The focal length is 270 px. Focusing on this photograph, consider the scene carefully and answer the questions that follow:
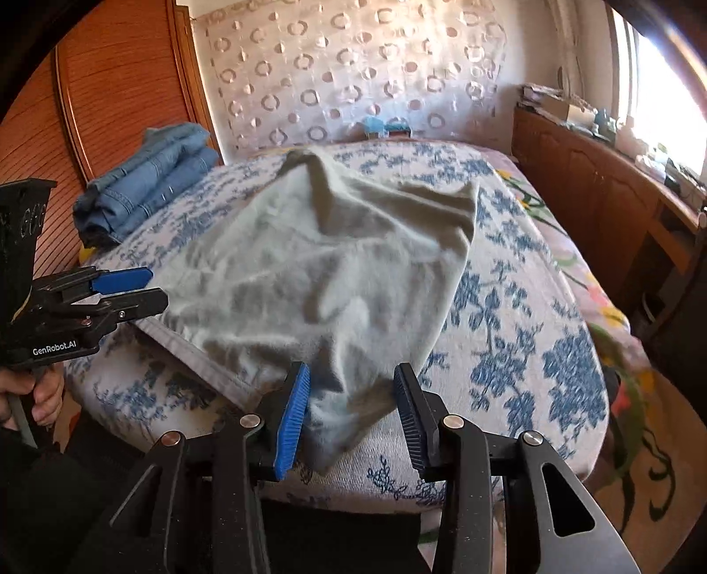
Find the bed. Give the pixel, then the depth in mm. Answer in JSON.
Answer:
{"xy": [522, 317], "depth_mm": 140}

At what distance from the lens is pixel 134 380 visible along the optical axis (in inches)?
5.56

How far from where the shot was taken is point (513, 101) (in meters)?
1.352

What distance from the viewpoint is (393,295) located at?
15.1cm

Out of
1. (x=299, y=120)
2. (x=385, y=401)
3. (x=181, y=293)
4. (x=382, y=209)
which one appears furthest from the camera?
(x=299, y=120)

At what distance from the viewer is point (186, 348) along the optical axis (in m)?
0.137

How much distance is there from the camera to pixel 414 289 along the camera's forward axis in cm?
15.3

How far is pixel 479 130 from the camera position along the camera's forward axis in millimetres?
1585

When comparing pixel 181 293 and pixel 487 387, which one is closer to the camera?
pixel 487 387

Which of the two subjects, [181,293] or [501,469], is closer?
[501,469]

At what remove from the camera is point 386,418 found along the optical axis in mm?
114

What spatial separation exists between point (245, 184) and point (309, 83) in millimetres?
1884

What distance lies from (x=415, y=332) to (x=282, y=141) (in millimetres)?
2255

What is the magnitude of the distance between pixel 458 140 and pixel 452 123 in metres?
0.141

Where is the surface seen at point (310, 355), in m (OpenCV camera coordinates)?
(-0.020, 0.025, 0.129)

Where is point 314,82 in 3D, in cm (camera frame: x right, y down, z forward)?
(-27.0, -160.1, 150.7)

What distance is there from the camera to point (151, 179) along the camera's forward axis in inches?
12.84

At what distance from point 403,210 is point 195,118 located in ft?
4.630
